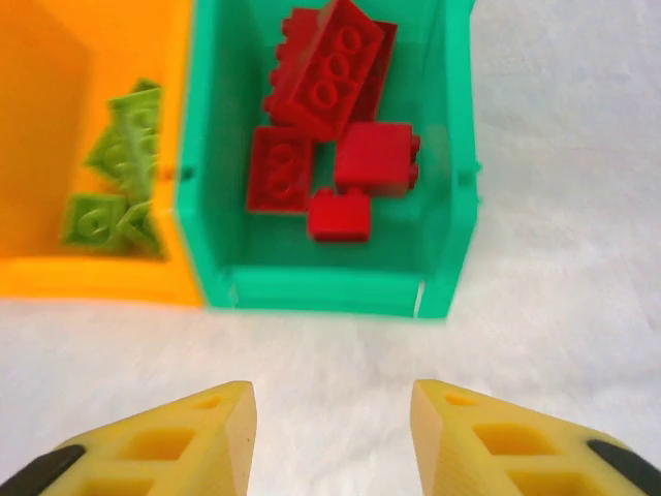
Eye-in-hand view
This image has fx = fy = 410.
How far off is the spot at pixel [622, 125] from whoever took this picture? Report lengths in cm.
Roughly 23 centimetres from the viewpoint.
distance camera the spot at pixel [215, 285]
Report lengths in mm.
Somewhere near 195 millimetres.
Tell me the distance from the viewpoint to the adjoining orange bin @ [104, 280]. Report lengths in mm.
Approximately 207 millimetres.
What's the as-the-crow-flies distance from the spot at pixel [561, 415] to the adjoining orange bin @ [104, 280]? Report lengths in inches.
Roughly 10 inches in a straight line.
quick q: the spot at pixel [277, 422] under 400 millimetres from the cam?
Yes
